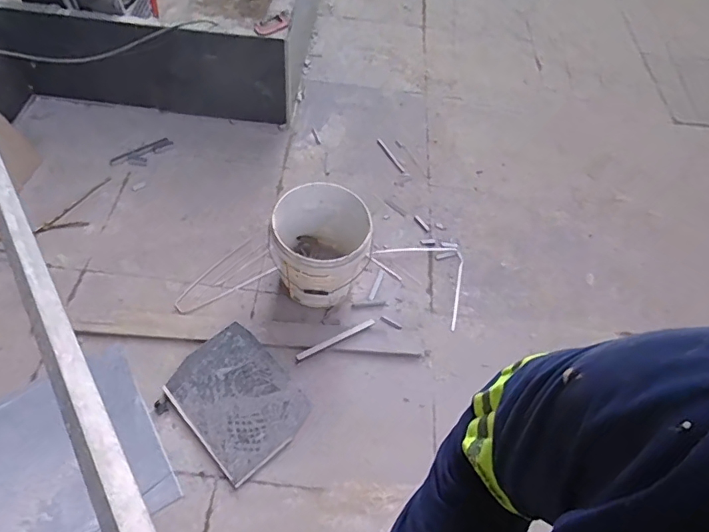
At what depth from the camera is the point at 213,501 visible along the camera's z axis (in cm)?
134.3

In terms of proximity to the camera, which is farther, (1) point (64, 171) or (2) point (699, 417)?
(1) point (64, 171)

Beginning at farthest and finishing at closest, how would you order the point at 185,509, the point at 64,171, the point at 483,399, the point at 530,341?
the point at 64,171 → the point at 530,341 → the point at 185,509 → the point at 483,399

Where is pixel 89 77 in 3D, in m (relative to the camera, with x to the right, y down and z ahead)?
(-1.162, -0.825, 2.094)

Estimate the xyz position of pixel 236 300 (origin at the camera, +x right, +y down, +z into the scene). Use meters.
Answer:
(-0.420, 0.122, 1.722)

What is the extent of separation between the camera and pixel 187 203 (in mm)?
1933

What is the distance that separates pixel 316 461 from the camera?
4.702ft

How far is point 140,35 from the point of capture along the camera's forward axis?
78.23 inches

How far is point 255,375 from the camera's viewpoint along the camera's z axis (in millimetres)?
1537

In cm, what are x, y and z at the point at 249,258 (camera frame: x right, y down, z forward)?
(-39.0, -2.8, 180.2)

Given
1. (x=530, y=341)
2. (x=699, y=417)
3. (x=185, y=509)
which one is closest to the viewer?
(x=699, y=417)

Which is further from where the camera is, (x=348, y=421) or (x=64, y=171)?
(x=64, y=171)

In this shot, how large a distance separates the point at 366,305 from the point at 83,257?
107.3 centimetres

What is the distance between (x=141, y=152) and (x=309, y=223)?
0.915 metres

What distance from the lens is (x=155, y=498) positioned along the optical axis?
3.287 feet

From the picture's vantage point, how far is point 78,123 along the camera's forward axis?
2131 mm

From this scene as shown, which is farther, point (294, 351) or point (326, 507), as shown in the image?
point (294, 351)

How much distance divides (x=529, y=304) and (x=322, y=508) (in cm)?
104.8

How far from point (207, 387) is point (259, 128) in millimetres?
1243

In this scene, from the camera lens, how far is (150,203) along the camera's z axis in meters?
1.925

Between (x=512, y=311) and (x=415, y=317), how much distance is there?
0.378 metres

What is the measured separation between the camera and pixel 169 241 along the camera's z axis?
184.1cm

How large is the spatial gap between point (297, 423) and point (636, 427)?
1.389m
